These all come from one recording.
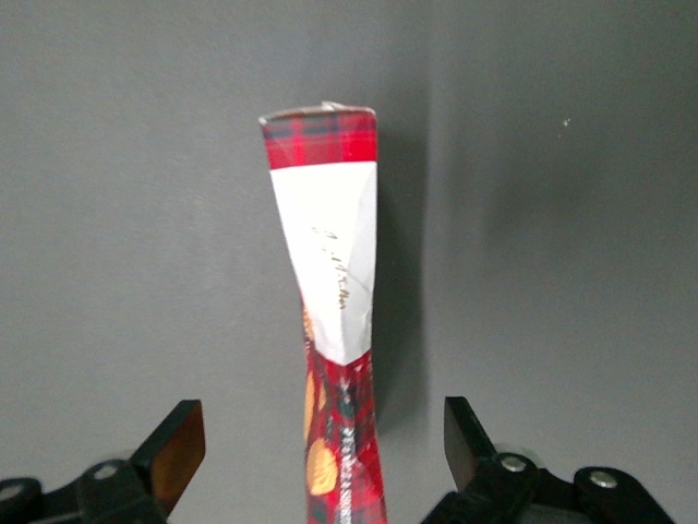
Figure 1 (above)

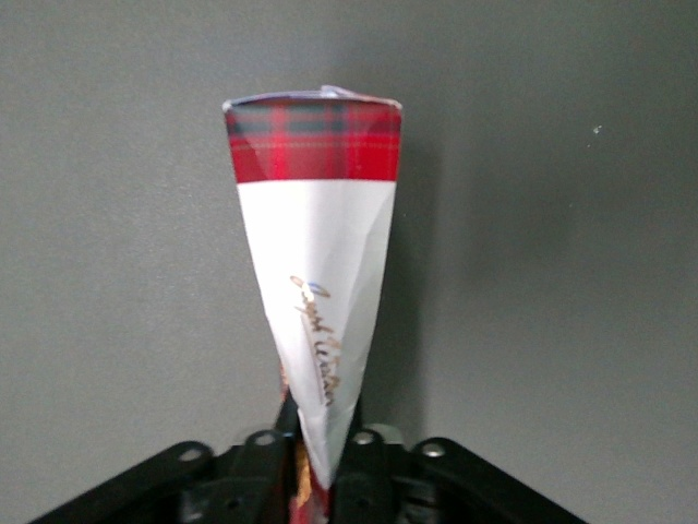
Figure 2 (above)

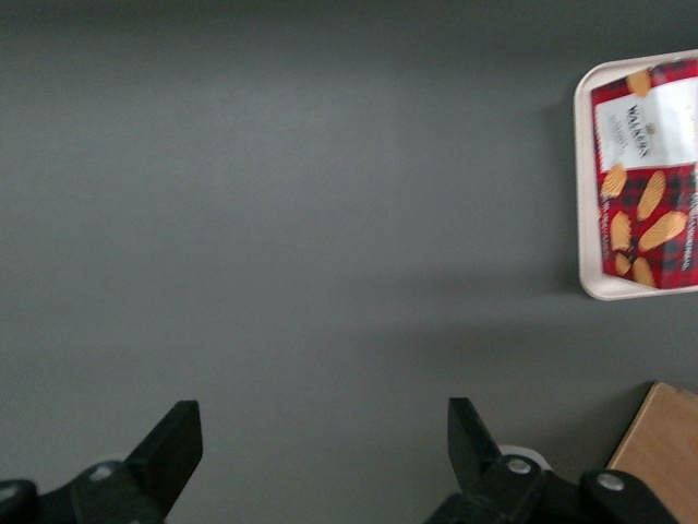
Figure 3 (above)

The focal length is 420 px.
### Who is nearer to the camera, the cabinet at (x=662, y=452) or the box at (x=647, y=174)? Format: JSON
{"value": "box"}

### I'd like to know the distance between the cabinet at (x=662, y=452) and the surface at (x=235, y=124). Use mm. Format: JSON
{"value_mm": 614}

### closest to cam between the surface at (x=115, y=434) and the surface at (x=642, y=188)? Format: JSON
{"value": "surface at (x=642, y=188)"}

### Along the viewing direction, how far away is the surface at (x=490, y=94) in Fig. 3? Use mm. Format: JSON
{"value_mm": 474}

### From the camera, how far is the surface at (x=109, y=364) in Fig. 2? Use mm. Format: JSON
{"value_mm": 206}

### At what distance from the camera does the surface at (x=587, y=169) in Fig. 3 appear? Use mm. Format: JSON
{"value_mm": 483}

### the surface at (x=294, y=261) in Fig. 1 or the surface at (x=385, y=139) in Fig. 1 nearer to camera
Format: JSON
{"value": "surface at (x=294, y=261) in Fig. 1"}

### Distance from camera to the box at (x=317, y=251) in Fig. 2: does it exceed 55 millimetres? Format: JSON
{"value": true}

